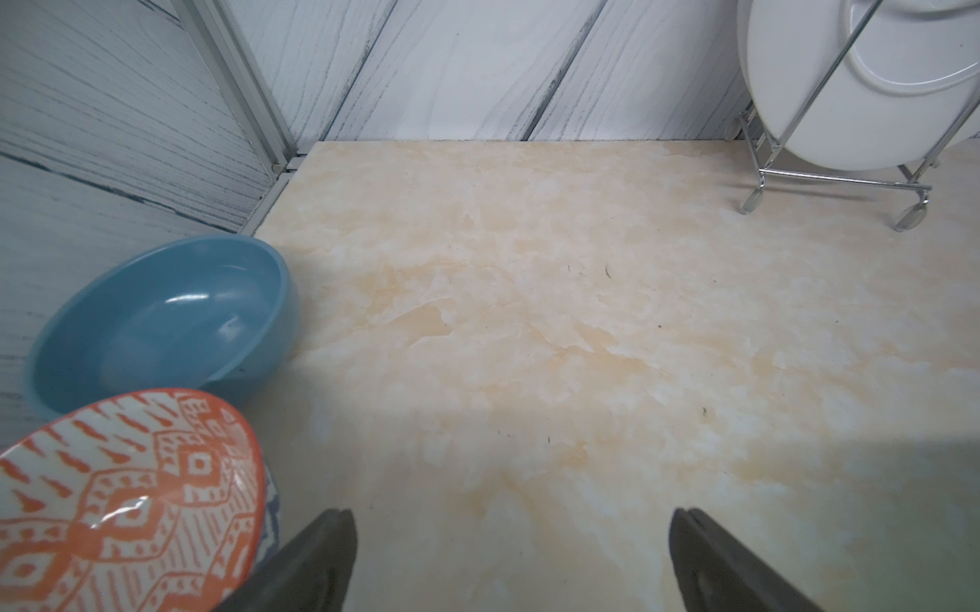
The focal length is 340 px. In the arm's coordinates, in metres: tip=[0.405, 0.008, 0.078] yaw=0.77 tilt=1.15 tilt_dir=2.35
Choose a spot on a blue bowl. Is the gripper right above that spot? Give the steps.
Blue bowl: at (189, 320)
Spot straight below the gripper: (502, 552)
Gap right in the picture ≈ -0.186 m
Gap up in the picture ≈ 0.108 m
Picture right, in the arm's axes = (cos(yaw), sin(yaw)) = (cos(0.77), sin(0.77)) = (0.718, 0.696)
Picture up, in the arm's axes = (-sin(yaw), cos(yaw)) = (-0.696, 0.718)
Move = gap right × picture right + gap up × picture up = -0.186 × (0.718, 0.696) + 0.108 × (-0.696, 0.718) = (-0.209, -0.052) m
Target = tip + move = (0.405, 0.008) + (-0.209, -0.052) = (0.196, -0.044) m
Length of the move = √((-0.209)² + (-0.052)²) = 0.215 m
Lined up (within 0.02 m)? 0.215 ≥ 0.02, so no
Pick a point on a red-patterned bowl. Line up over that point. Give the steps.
Red-patterned bowl: at (134, 487)
Spot straight below the gripper: (502, 552)
Gap right in the picture ≈ -0.153 m
Gap up in the picture ≈ 0.019 m
Picture right, in the arm's axes = (cos(yaw), sin(yaw)) = (cos(0.77), sin(0.77)) = (0.718, 0.696)
Picture up, in the arm's axes = (-sin(yaw), cos(yaw)) = (-0.696, 0.718)
Move = gap right × picture right + gap up × picture up = -0.153 × (0.718, 0.696) + 0.019 × (-0.696, 0.718) = (-0.123, -0.093) m
Target = tip + move = (0.405, 0.008) + (-0.123, -0.093) = (0.282, -0.085) m
Length of the move = √((-0.123)² + (-0.093)²) = 0.154 m
Lined up already (within 0.02 m)? 0.154 ≥ 0.02, so no
